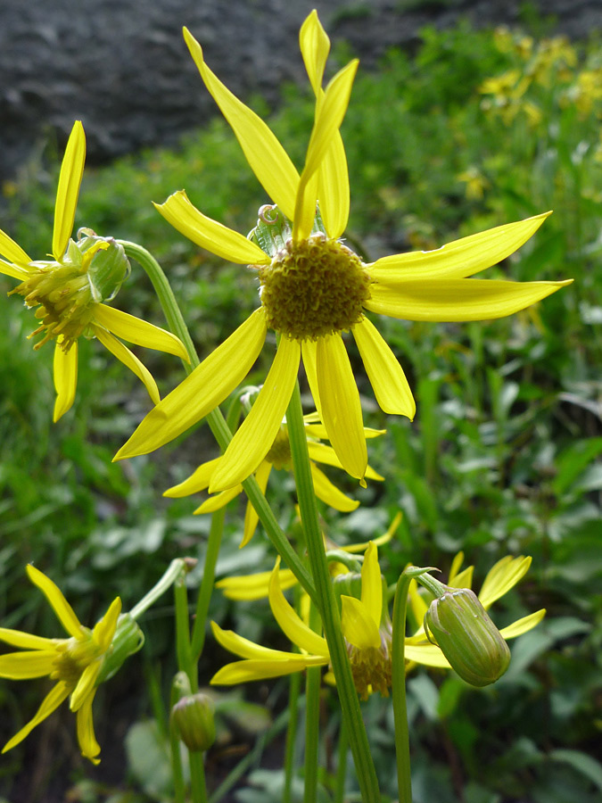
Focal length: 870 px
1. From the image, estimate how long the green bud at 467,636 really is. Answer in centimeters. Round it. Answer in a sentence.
The maximum extent of the green bud at 467,636 is roughly 1 cm.
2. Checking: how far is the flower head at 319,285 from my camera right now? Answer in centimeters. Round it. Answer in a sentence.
The range from the camera to the flower head at 319,285 is 10 cm.
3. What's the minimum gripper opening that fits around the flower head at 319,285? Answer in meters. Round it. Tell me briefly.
Width-wise, the flower head at 319,285 comes in at 0.05 m.
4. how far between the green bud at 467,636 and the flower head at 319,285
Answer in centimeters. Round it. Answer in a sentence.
Taking depth into account, the green bud at 467,636 and the flower head at 319,285 are 4 cm apart.
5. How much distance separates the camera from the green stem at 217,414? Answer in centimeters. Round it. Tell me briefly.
The green stem at 217,414 sits 10 cm from the camera.
